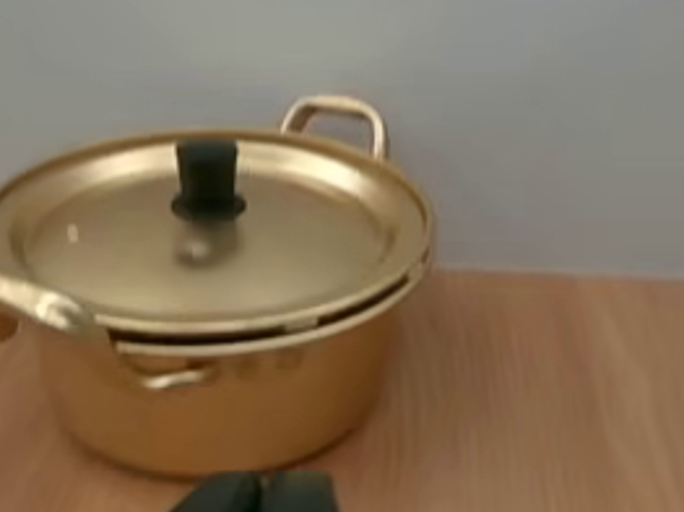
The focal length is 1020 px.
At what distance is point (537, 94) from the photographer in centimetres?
46.2

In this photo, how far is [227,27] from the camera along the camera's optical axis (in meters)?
0.46

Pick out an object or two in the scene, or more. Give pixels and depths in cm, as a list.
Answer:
- pot (209, 344): 30.9 cm

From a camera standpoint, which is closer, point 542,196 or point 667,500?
point 667,500

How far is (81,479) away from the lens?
0.36 metres

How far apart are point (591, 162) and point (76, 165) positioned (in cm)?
23.3

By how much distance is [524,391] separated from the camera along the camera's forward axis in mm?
408

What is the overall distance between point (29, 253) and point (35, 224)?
2.3 cm

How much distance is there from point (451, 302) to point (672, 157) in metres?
0.12

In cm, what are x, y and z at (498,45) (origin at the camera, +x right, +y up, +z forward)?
(7.0, 9.5, 45.3)

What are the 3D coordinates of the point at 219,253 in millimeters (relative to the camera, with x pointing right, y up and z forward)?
(-42, 1, 353)

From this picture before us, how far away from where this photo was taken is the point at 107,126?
493 mm

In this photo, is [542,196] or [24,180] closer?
[24,180]

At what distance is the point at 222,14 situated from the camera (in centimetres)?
46.0

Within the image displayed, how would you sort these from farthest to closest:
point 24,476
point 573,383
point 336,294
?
point 573,383 → point 24,476 → point 336,294

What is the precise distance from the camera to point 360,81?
18.43 inches

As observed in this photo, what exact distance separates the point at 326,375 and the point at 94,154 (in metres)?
0.15

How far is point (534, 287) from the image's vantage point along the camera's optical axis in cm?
48.8
